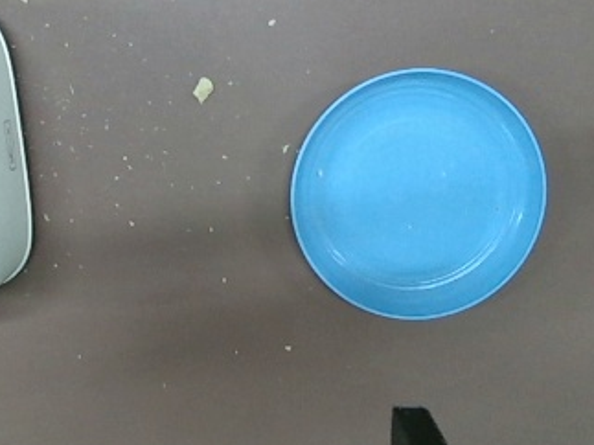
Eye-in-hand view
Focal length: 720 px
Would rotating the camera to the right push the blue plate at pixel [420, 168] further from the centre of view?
No
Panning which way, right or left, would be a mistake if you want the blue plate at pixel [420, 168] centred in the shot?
Left
